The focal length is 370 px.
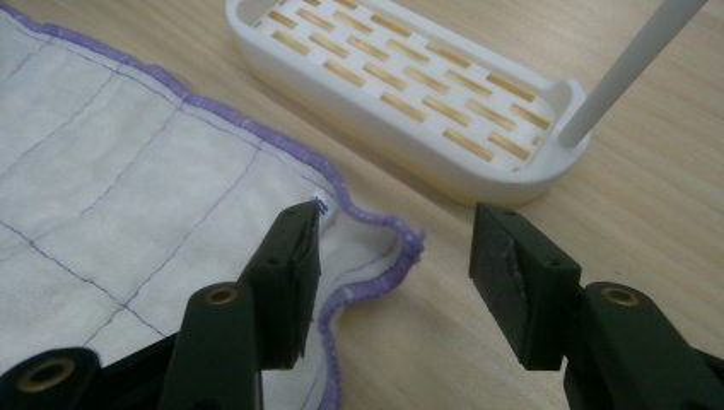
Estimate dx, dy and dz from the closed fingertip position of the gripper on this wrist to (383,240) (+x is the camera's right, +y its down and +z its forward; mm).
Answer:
(0, 7, 32)

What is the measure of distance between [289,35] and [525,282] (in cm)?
15.4

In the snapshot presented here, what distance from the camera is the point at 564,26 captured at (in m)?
0.190

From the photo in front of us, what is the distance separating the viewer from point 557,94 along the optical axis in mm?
152

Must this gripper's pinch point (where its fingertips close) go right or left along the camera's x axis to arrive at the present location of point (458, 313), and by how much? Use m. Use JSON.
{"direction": "right", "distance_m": 0.027}

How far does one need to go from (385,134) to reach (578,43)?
0.120 metres

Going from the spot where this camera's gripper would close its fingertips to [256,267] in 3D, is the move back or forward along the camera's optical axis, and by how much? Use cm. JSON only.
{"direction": "back", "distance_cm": 4.2}

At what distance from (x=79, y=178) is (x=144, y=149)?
0.030 meters

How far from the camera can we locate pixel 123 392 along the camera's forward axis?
58mm

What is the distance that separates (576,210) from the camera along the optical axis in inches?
5.94

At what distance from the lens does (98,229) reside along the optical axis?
15.2 cm

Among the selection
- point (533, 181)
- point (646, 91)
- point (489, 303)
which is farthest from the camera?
point (646, 91)

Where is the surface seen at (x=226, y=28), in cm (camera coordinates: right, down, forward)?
(-7.1, -9.3, 19.5)

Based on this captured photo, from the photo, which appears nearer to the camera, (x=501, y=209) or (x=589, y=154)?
(x=501, y=209)

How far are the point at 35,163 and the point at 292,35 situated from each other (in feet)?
0.427

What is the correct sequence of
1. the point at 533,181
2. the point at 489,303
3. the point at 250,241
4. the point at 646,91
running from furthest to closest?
the point at 646,91
the point at 250,241
the point at 533,181
the point at 489,303

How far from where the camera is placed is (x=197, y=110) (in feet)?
0.572

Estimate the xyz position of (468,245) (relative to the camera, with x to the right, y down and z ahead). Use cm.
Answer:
(4.2, 1.6, 14.6)

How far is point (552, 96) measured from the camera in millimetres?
154

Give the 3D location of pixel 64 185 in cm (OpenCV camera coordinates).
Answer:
(-13.0, -0.9, 16.1)

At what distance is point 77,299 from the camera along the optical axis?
0.141 meters

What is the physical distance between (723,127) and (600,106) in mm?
103

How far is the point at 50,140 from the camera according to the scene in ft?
0.557

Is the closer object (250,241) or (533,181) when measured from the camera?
(533,181)

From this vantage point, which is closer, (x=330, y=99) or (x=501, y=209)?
(x=501, y=209)

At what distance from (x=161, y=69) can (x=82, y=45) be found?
0.048 m

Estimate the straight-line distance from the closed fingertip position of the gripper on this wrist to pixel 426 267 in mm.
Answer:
39
